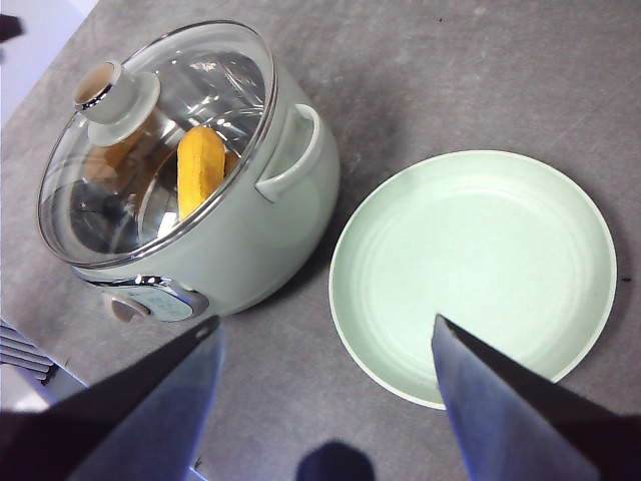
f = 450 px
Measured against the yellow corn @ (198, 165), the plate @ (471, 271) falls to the right in the image.
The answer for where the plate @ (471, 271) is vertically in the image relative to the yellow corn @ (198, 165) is down.
